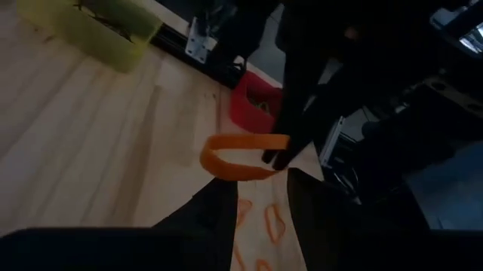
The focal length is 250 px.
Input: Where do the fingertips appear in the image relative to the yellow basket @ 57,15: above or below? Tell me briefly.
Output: The fingertips appear below the yellow basket @ 57,15 in the image.
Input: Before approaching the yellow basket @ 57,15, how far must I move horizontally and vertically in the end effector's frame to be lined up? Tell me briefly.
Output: Go 28 centimetres left and 10 centimetres up.
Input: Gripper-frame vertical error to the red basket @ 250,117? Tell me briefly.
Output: Go 8 centimetres down.
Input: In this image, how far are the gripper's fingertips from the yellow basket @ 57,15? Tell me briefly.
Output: Estimated at 42 centimetres.
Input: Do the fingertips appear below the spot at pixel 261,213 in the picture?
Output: No.
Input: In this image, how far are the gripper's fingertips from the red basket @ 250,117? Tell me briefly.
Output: Estimated at 42 centimetres.
